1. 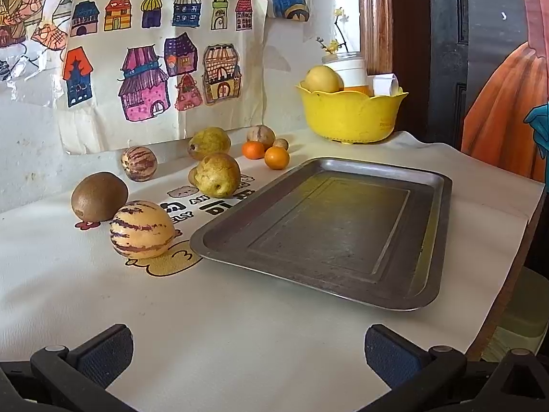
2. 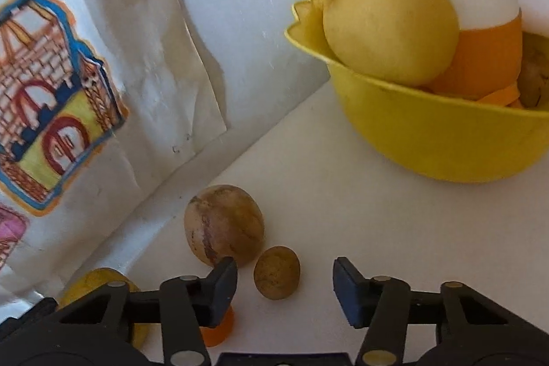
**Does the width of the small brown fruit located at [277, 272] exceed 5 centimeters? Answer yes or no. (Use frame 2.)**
no

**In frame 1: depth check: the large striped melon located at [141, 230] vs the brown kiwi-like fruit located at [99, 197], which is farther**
the brown kiwi-like fruit

